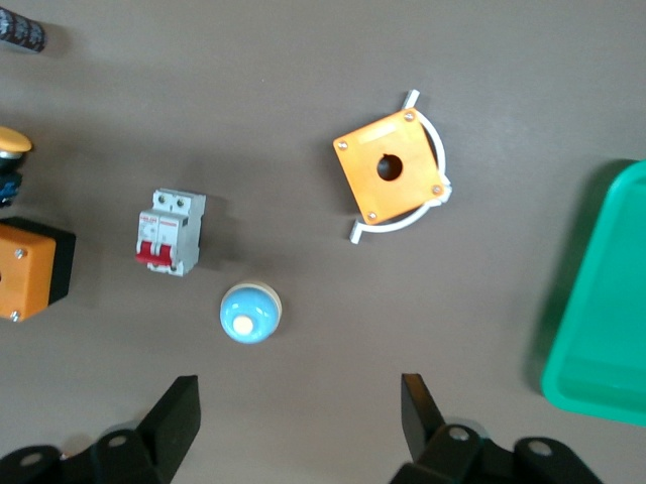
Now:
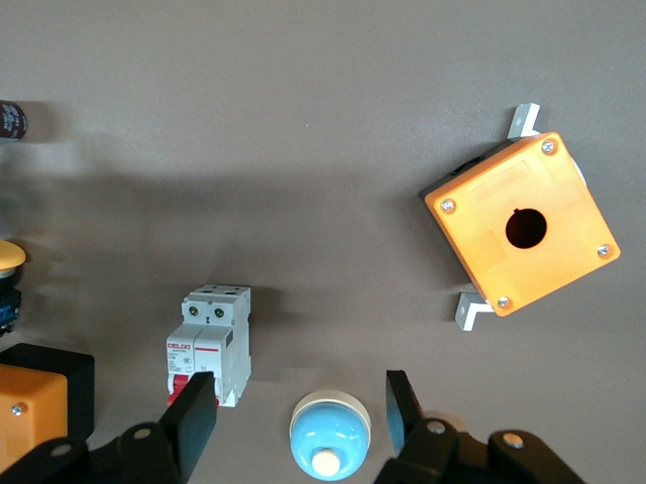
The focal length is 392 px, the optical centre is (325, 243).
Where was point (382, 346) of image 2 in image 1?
[296, 252]
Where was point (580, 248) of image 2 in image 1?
[421, 186]
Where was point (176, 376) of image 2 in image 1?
[143, 242]
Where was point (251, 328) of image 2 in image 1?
[202, 226]
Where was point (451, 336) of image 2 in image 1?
[345, 249]
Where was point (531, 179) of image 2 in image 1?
[395, 136]
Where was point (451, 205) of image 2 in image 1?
[345, 145]
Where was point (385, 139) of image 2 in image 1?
[316, 100]
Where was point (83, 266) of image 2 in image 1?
[76, 162]
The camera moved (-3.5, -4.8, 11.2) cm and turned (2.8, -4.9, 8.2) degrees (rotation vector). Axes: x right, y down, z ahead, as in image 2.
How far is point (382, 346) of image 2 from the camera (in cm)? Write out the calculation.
Match in image 1: (296, 252)
Lens distortion: small
Without the rotation = (296, 252) rotated by (-2.8, 4.9, -8.2) degrees = (332, 273)
Disparity in y = 273 − 346 = -73 px
Pixels from centre = 273 − 243 = 30 px
Depth = (focal length × move down − pixels from centre × move ahead) ÷ disparity = (392 × (-4.8) − 30 × 11.2) ÷ (-73) = (-1881.6 − 336) ÷ (-73) = -2217.6 ÷ (-73) = 30.4 cm
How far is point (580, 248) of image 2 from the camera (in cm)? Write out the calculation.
Match in image 1: (421, 186)
Lens distortion: small
Without the rotation = (421, 186) rotated by (-2.8, 4.9, -8.2) degrees = (448, 189)
Disparity in x = 448 − 580 = -132 px
Pixels from centre = 448 − 325 = 123 px
Depth = (focal length × move right − pixels from centre × move ahead) ÷ disparity = (392 × (-3.5) − 123 × 11.2) ÷ (-132) = (-1372 − 1377.6) ÷ (-132) = -2749.6 ÷ (-132) = 20.8 cm
